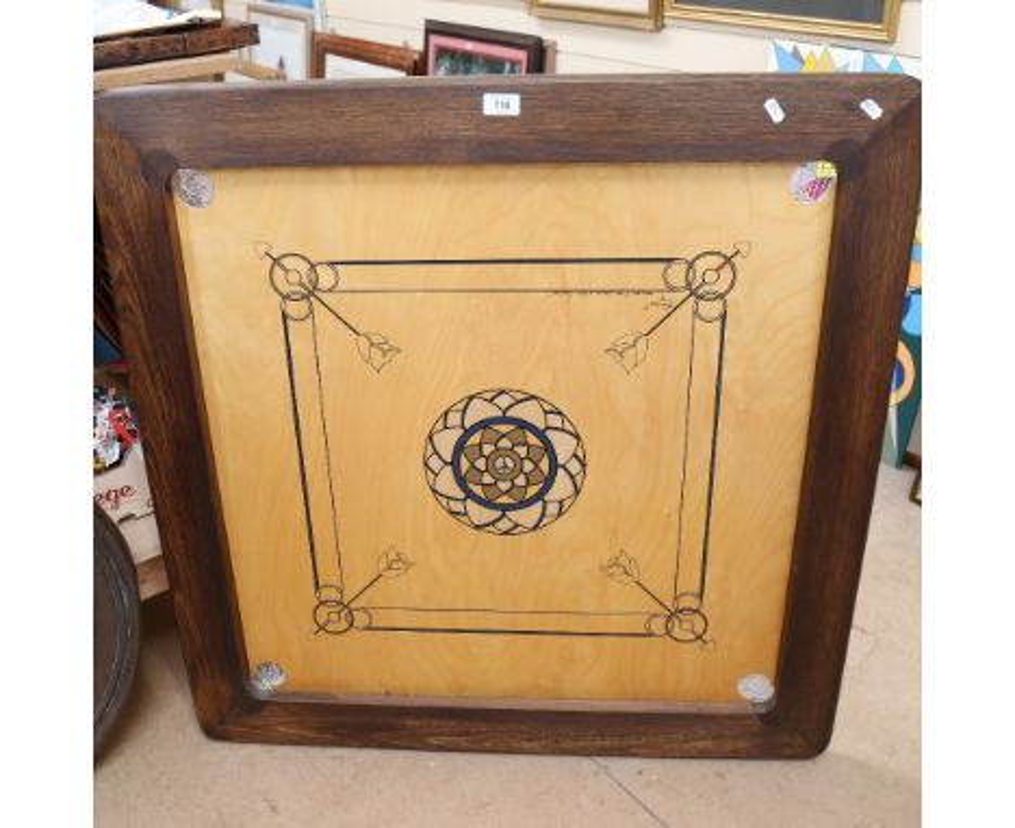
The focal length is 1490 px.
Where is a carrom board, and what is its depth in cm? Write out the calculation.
Position in the image: (515, 402)
Edges: (144, 376), (879, 421)
Size in pixels = √((879 - 144)² + (421 - 376)²) = 736 px
Physical size ≈ 87.8 cm
Depth = focal length × physical size / size in pixels = 1490 × 87.8 / 736 = 177.7 cm
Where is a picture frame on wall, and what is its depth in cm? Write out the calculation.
Position in the image: (480, 50)
Edges: (424, 46), (543, 57)
Size in pixels = √((543 - 424)² + (57 - 46)²) = 120 px
Physical size ≈ 22.8 cm
Depth = focal length × physical size / size in pixels = 1490 × 22.8 / 120 = 283.1 cm
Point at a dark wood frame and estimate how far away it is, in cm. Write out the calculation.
Position in the image: (532, 135)
Edges: (122, 324), (890, 376)
Size in pixels = √((890 - 122)² + (376 - 324)²) = 770 px
Physical size ≈ 87.3 cm
Depth = focal length × physical size / size in pixels = 1490 × 87.3 / 770 = 168.9 cm
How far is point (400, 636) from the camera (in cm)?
193.6
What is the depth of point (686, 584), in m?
1.880
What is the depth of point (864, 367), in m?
1.722
